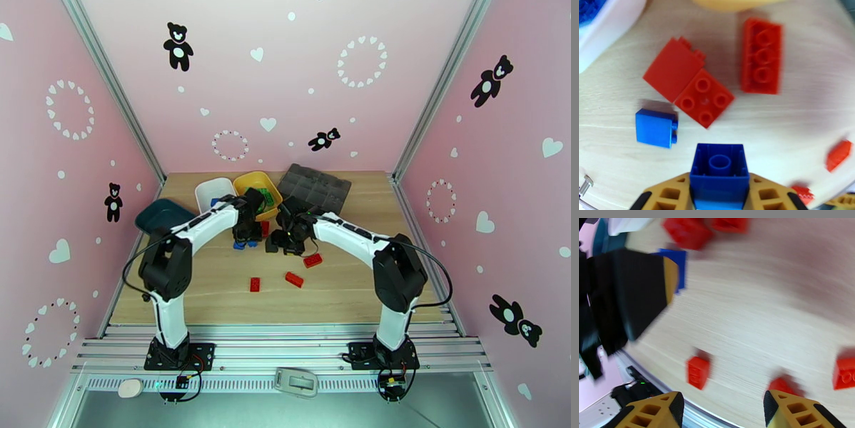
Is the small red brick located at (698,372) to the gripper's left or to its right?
Left
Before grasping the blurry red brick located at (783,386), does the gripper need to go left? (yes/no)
No
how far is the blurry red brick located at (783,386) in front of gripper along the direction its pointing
Approximately 4.7 centimetres
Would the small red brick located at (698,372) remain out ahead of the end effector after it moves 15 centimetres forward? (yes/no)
No
